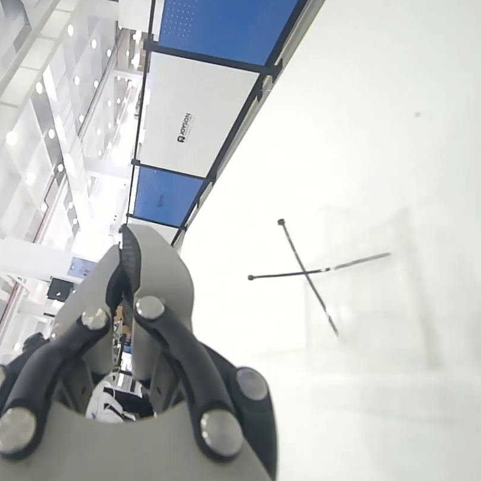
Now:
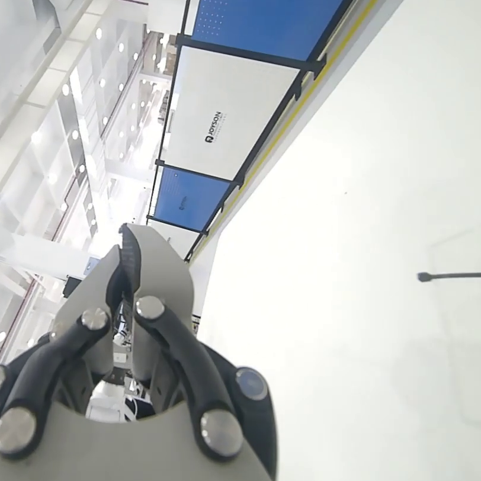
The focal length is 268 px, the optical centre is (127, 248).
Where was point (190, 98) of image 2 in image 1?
[160, 99]
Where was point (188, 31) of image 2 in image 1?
[155, 32]
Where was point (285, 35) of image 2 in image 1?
[245, 41]
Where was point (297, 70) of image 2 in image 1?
[256, 74]
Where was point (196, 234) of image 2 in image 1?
[175, 230]
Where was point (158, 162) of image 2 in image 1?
[134, 161]
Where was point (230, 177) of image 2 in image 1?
[203, 174]
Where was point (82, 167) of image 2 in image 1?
[61, 167]
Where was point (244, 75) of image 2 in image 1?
[209, 78]
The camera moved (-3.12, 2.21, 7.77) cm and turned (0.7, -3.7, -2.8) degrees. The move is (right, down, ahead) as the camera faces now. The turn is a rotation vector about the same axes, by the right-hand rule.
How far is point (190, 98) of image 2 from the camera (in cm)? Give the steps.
Same point in image 1: (160, 99)
Lens distortion: small
With the camera's turn undone = (160, 99) rotated by (-0.7, 3.7, 2.8) degrees = (185, 104)
Disparity in y = 104 - 98 = 6 px, too small to triangulate
Depth ≈ 252.6 cm
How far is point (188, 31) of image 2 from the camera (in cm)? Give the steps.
Same point in image 1: (155, 32)
Lens distortion: small
With the camera's turn undone = (155, 32) rotated by (-0.7, 3.7, 2.8) degrees = (183, 37)
Disparity in y = 37 - 31 = 6 px, too small to triangulate
Depth ≈ 207.2 cm
